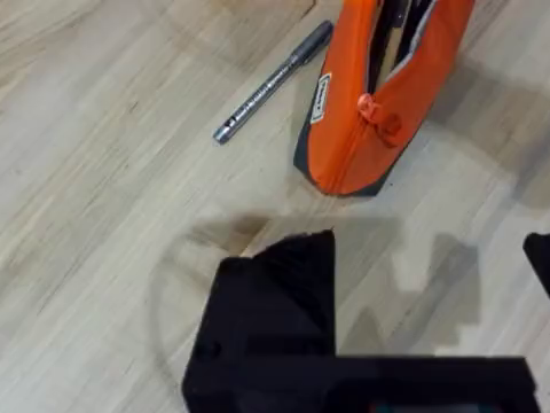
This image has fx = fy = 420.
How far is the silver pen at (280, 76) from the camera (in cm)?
36.8
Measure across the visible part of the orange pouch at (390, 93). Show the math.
Physical span ≈ 8.4 cm
Endpoints: (322, 70), (430, 107)
Span in pixels = √((430 - 322)² + (107 - 70)²) = 114 px
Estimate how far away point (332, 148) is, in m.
0.29
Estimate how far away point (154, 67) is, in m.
0.35
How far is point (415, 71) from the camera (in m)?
0.28
